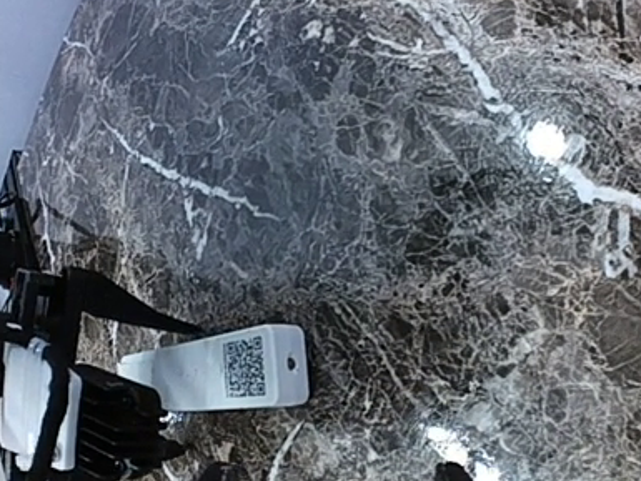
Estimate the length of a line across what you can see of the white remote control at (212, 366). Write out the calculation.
Real size: about 3.4 cm
Opposite edges: (210, 338), (215, 410)
Size in pixels = sqrt((215 - 210)^2 + (410 - 338)^2) = 72 px
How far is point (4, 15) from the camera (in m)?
0.619
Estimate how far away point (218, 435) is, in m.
0.278
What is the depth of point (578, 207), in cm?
17.2
